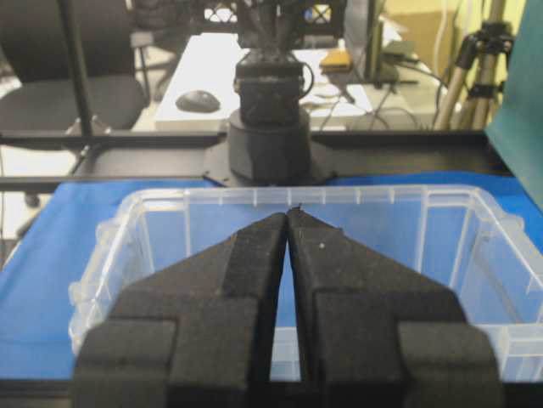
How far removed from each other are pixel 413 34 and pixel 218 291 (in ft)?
9.146

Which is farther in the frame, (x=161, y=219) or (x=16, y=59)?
(x=16, y=59)

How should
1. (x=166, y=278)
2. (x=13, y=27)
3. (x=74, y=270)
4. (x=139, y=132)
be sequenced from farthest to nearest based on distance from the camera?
(x=13, y=27) → (x=139, y=132) → (x=74, y=270) → (x=166, y=278)

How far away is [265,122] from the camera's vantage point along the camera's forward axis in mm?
740

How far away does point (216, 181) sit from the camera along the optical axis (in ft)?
2.545

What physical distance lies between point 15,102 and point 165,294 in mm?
1844

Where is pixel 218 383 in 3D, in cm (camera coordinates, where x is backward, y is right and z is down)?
(-7.9, -0.7, 2.5)

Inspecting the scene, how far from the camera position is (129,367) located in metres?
0.079

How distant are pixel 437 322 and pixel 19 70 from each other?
6.773 ft

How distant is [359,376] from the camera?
7.8cm

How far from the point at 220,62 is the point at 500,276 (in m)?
1.100

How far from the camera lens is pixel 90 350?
78mm

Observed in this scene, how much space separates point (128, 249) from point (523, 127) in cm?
55.7

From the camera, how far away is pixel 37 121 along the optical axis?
62.55 inches

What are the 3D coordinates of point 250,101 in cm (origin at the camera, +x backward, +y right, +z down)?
(-72.7, -2.3, -14.5)

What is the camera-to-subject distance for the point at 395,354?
0.078 metres

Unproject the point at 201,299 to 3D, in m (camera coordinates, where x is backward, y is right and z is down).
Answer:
(-0.089, -0.011, 0.014)

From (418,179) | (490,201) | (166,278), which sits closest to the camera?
(166,278)

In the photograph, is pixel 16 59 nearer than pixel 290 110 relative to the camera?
No

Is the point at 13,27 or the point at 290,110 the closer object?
the point at 290,110

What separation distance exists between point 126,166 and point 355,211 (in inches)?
18.89

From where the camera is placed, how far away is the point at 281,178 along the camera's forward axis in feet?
2.476

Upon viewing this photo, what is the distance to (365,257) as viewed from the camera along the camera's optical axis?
0.353 feet
